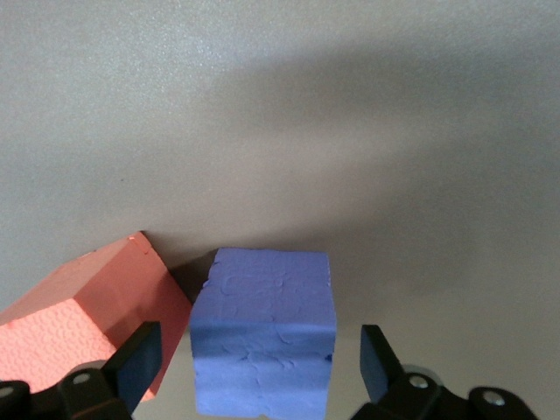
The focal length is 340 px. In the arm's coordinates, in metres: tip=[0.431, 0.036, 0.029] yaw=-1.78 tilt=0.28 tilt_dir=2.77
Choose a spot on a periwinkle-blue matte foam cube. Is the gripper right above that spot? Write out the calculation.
Periwinkle-blue matte foam cube: at (263, 319)
Going straight down, the gripper lands at: (261, 341)
Gap right in the picture: about 0.003 m
Gap up in the picture: about 0.027 m
Picture right, in the arm's axes = (cos(yaw), sin(yaw)) = (cos(-1.78), sin(-1.78)) = (-0.208, -0.978)
Picture up, in the arm's axes = (-sin(yaw), cos(yaw)) = (0.978, -0.208)
Move = gap right * picture right + gap up * picture up = 0.003 * (-0.208, -0.978) + 0.027 * (0.978, -0.208) = (0.026, -0.009) m
Goal = tip + move = (0.431, 0.036) + (0.026, -0.009) = (0.457, 0.027) m
Length of the move = sqrt(0.026^2 + (-0.009)^2) = 0.028 m
Lined up (within 0.02 m)? 0.028 >= 0.02, so no
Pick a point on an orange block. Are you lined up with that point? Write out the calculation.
Orange block: at (79, 315)
Going straight down, the gripper lands at: (261, 341)
Gap right in the picture: about -0.069 m
Gap up in the picture: about 0.032 m
Picture right, in the arm's axes = (cos(yaw), sin(yaw)) = (cos(-1.78), sin(-1.78)) = (-0.208, -0.978)
Picture up, in the arm's axes = (-sin(yaw), cos(yaw)) = (0.978, -0.208)
Move = gap right * picture right + gap up * picture up = -0.069 * (-0.208, -0.978) + 0.032 * (0.978, -0.208) = (0.046, 0.061) m
Goal = tip + move = (0.431, 0.036) + (0.046, 0.061) = (0.477, 0.097) m
Length of the move = sqrt(0.046^2 + 0.061^2) = 0.076 m
Lined up (within 0.02 m)? 0.076 >= 0.02, so no
